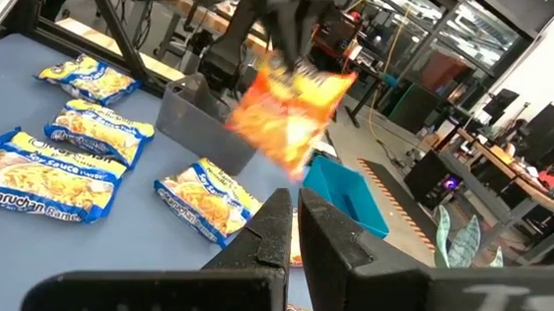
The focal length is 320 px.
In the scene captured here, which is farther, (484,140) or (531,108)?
(531,108)

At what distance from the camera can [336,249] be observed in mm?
69

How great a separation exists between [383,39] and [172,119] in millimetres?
4345

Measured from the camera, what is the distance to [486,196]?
9.955 ft

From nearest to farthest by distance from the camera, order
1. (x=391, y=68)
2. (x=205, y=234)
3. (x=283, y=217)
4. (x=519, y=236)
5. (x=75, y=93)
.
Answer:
(x=283, y=217) → (x=205, y=234) → (x=75, y=93) → (x=519, y=236) → (x=391, y=68)

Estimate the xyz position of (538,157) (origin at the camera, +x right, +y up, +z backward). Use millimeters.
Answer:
(2780, -26, -3460)

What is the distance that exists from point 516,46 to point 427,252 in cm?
338.9

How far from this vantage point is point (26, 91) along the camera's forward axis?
0.461m

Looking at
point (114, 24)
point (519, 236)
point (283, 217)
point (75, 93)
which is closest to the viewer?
point (283, 217)

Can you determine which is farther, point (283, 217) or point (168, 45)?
point (168, 45)

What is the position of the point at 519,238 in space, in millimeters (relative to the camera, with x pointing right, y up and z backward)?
(2347, -808, -3166)

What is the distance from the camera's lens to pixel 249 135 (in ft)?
1.224

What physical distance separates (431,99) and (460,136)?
1465mm

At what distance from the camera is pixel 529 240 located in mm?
3122

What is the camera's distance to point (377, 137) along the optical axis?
15.103 feet

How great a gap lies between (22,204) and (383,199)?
2.991 m

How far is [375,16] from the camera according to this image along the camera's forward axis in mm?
4170

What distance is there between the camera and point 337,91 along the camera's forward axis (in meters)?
0.322

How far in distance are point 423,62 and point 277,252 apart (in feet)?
16.560

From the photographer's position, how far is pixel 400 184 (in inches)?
140.08

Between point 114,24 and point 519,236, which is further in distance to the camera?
point 519,236

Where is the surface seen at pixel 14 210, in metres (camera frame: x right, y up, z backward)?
(-0.268, -0.056, -0.319)

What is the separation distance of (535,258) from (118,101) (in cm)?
382.0
